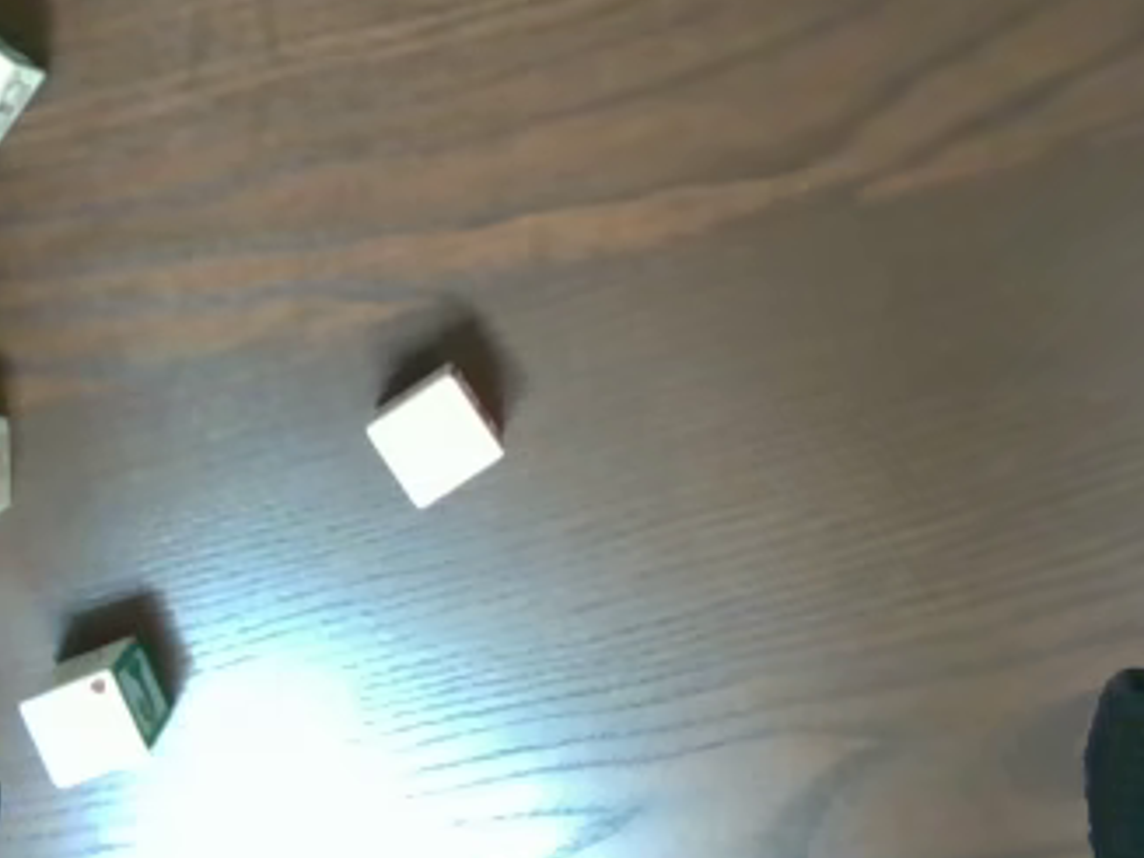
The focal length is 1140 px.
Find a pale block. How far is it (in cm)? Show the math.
Position in the image: (432, 432)
Endpoints: (389, 468), (482, 406)
Span in the image = sqrt((482 - 389)**2 + (468 - 406)**2) = 112 px
Physical span ~ 3.3 cm
Depth = focal length * physical span / span in the image = 1140 * 3.3 / 112 = 33.6 cm
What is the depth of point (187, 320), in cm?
36.2
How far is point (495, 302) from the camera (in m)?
0.364
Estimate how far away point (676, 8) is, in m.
0.355
